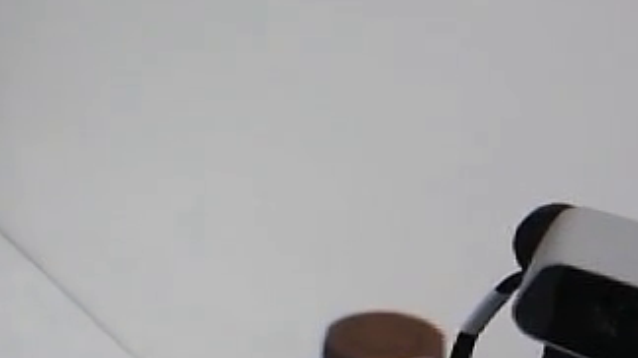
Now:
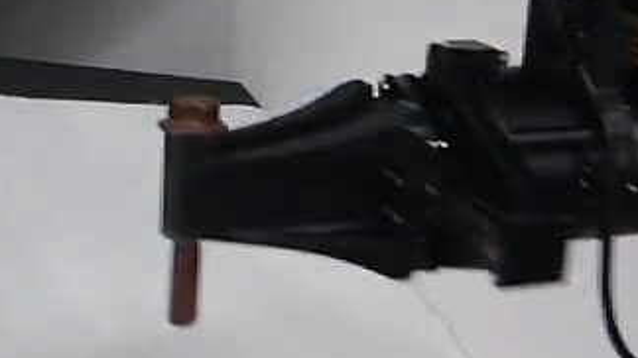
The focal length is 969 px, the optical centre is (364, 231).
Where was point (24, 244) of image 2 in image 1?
out of view
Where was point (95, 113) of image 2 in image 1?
out of view
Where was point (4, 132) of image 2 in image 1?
out of view
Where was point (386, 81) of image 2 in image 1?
moved
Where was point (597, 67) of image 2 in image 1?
moved
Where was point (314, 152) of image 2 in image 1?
moved
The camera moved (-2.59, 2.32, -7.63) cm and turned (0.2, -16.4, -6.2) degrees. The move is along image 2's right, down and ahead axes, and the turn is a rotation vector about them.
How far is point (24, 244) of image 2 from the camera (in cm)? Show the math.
Match in image 1: out of view, so can't triangulate
Depth: about 58.0 cm
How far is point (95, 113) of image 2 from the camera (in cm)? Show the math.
Match in image 1: out of view, so can't triangulate
Depth: about 73.9 cm
